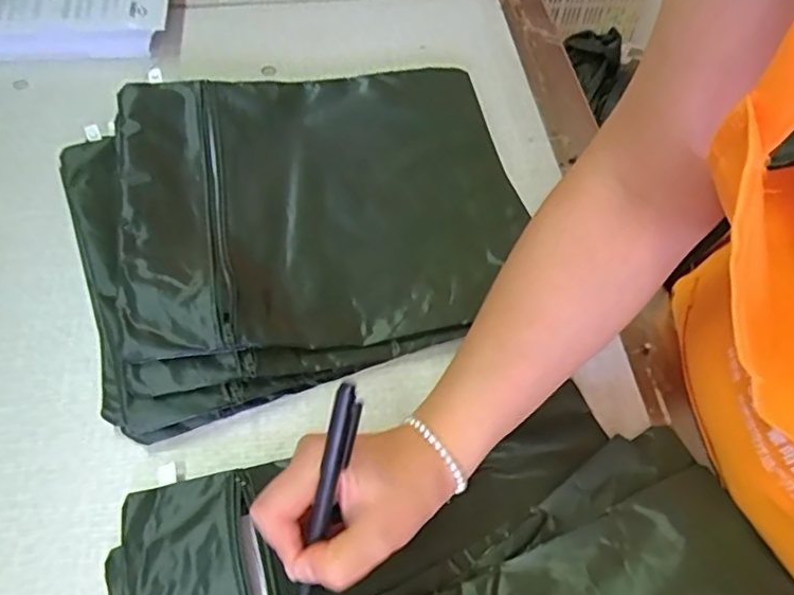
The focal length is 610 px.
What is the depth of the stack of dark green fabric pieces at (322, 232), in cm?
45.5
